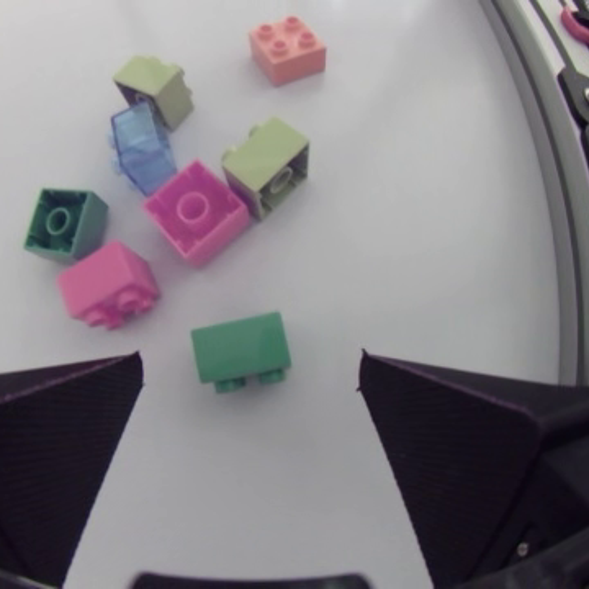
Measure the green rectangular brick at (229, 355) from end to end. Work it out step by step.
True size ≈ 3.1 cm
Endpoints: (195, 363), (286, 344)
Size in pixels = √((286 - 195)² + (363 - 344)²) = 93 px
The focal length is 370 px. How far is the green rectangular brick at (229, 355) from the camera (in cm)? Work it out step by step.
Depth = focal length × true size / size in pixels = 370 × 3.1 / 93 = 12.3 cm
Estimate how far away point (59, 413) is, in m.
0.063
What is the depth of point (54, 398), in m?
0.062
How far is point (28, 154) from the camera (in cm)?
19.3
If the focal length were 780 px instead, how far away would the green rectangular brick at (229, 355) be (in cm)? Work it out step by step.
Depth = focal length × true size / size in pixels = 780 × 3.1 / 93 = 26.0 cm
